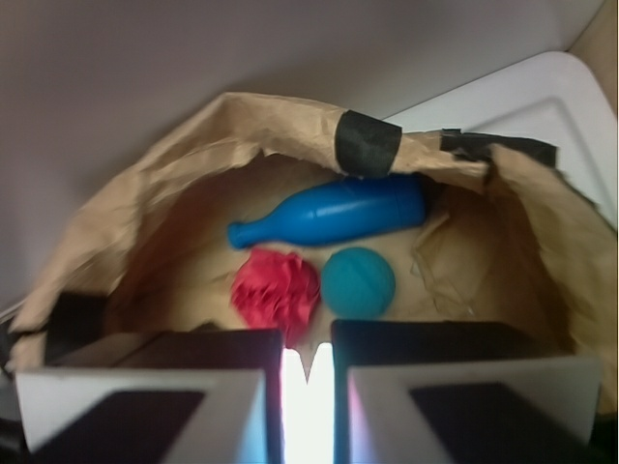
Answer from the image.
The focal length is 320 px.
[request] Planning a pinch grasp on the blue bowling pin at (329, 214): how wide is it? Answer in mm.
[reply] Roughly 32 millimetres
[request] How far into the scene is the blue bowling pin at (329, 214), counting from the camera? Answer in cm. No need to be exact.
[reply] Roughly 17 centimetres
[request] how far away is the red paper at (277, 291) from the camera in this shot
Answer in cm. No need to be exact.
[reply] Roughly 17 centimetres
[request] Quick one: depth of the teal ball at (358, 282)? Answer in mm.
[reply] Roughly 164 millimetres
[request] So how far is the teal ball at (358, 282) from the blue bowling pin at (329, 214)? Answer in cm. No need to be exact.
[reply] Roughly 4 centimetres
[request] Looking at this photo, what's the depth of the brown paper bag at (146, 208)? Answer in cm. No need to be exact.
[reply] Roughly 12 centimetres
